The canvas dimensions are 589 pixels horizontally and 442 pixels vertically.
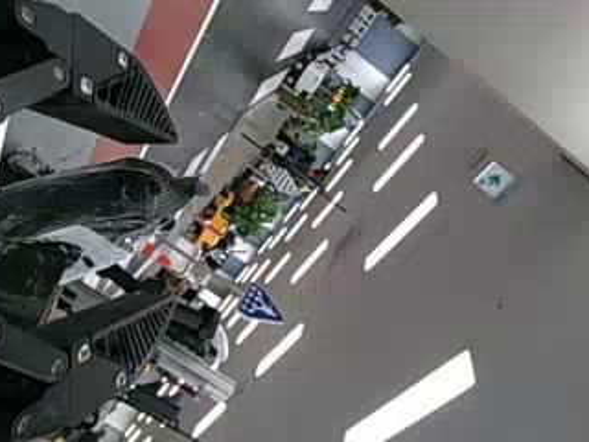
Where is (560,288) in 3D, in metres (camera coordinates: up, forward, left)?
(-0.366, 2.097, -1.448)

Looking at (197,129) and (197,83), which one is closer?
(197,83)

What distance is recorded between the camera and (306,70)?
8.811 metres

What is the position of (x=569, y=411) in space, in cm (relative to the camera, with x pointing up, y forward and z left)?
(-82.5, 166.0, -118.8)

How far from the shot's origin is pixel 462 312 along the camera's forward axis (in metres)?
2.745

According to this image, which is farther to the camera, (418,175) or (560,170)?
(418,175)

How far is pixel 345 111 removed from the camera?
10005mm

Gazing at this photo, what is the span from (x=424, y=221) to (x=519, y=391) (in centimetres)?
256.5

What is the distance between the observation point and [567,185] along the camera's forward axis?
8.407 feet

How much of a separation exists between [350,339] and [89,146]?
2978 mm

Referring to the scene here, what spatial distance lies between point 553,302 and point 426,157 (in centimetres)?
393.5

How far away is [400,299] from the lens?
3714 millimetres

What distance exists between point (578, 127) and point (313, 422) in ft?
10.725

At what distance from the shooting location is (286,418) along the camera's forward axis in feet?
14.255

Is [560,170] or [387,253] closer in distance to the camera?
[560,170]

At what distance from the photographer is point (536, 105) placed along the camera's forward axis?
1965 millimetres

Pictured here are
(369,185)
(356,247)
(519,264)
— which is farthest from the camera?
(369,185)

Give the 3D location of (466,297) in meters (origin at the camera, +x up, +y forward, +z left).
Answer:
(-0.550, 2.809, -1.237)

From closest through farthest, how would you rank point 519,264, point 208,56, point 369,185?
point 519,264
point 208,56
point 369,185

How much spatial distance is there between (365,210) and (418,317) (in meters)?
3.626

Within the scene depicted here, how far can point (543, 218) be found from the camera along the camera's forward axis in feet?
8.467

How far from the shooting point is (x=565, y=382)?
68.98 inches

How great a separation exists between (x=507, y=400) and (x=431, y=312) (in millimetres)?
1126
